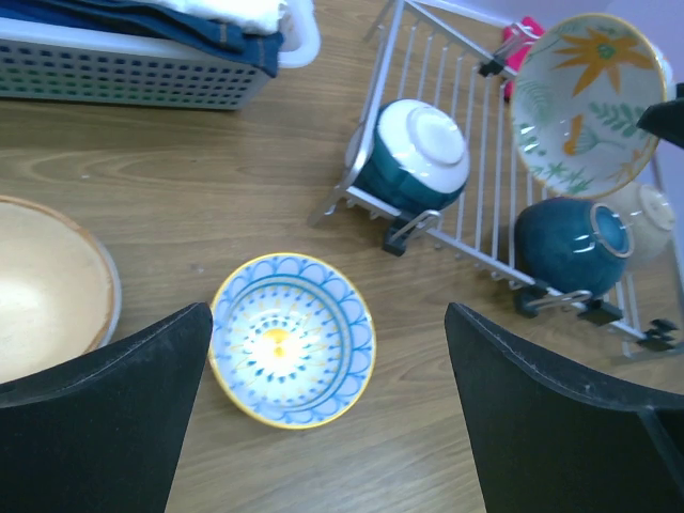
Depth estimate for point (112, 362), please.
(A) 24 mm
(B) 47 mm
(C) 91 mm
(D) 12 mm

C

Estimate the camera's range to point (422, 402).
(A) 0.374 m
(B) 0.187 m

A

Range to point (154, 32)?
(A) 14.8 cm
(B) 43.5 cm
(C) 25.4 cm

C

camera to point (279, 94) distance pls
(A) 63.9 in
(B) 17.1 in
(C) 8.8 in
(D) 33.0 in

B

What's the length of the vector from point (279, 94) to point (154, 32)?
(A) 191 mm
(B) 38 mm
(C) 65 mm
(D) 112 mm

A

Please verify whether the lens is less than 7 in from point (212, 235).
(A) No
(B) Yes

A

